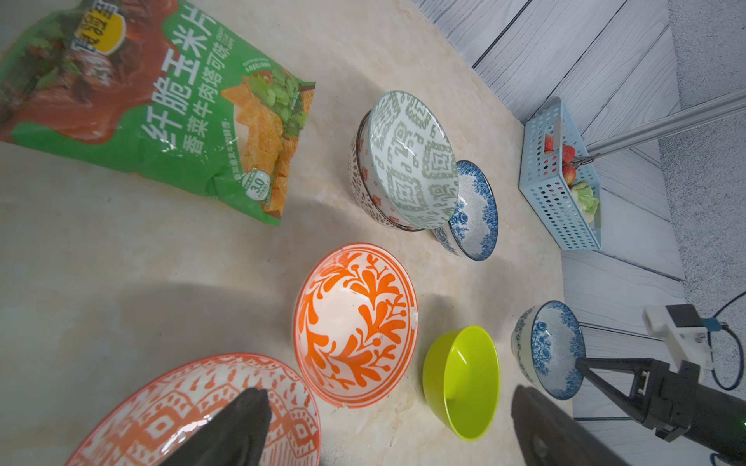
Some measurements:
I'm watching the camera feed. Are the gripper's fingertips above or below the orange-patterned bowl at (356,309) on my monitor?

below

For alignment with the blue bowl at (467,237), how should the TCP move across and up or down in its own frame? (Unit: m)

right by 0.12 m, then down by 0.06 m

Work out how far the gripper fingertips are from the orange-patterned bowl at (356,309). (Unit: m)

0.15 m

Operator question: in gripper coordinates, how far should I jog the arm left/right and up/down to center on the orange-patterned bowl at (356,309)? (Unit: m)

left by 0.02 m, then down by 0.07 m

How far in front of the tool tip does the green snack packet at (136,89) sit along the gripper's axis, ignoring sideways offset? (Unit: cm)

10 cm

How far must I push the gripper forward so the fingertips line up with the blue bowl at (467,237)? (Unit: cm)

26 cm

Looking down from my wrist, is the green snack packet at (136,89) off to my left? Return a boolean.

true

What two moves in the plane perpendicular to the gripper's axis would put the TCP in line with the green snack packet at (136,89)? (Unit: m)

left by 0.13 m, then up by 0.09 m

